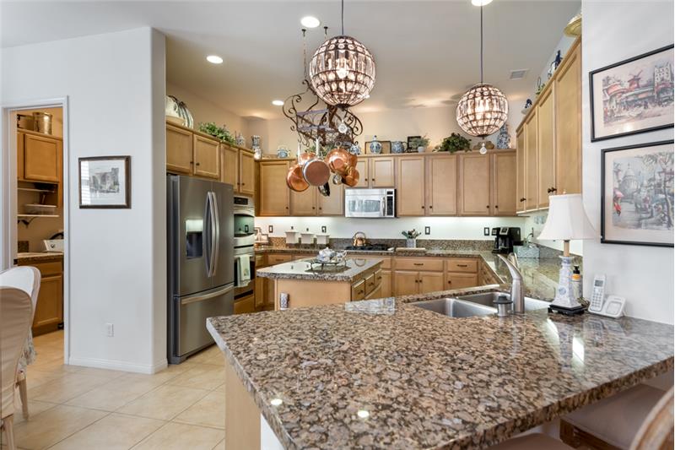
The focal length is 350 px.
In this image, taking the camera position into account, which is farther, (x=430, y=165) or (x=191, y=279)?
(x=430, y=165)

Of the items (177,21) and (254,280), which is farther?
(254,280)

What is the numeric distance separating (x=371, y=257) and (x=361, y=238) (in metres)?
0.49

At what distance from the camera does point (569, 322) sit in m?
1.44

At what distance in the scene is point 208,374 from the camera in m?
3.11

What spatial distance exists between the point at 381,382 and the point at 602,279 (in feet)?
4.41

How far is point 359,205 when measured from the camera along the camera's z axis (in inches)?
208

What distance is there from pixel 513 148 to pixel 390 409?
4902mm

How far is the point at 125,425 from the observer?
231cm

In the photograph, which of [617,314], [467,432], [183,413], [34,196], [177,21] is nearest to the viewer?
[467,432]

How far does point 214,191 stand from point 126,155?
0.91 meters

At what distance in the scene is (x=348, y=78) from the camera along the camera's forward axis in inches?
73.4

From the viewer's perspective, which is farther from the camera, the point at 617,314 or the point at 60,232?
the point at 60,232

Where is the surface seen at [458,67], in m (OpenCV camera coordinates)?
(1.33, -1.73, 3.84)

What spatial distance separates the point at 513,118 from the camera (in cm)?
501

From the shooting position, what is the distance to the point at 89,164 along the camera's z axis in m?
3.19

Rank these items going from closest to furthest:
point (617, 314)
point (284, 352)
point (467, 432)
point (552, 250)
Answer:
point (467, 432) < point (284, 352) < point (617, 314) < point (552, 250)

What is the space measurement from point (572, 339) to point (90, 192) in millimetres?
3720

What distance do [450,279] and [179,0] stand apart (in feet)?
13.7

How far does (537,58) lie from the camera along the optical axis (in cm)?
362

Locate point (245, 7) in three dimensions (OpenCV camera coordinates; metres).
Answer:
(-0.72, -1.71, 2.75)

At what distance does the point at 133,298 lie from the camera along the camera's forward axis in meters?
3.12

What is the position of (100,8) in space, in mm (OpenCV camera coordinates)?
(-1877, -1713, 2770)
